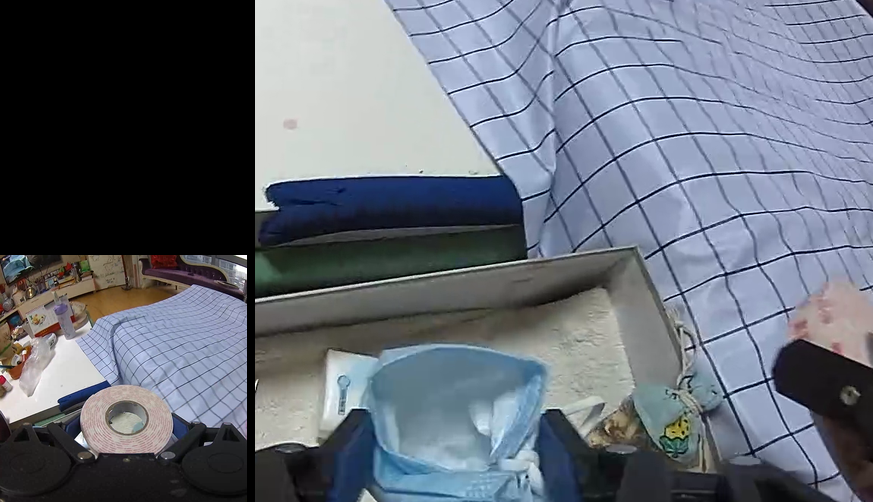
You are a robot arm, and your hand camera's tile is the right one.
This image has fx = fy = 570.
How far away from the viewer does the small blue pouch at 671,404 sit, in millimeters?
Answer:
Depth: 335 mm.
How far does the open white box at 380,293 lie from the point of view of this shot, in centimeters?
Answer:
30.0 cm, roughly.
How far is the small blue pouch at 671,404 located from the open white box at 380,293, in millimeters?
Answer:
Around 185 mm.
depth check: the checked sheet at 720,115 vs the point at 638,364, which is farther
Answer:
Looks like the checked sheet at 720,115.
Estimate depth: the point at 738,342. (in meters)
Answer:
0.367 m from the camera.
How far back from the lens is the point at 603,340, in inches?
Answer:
Estimated at 15.9 in.
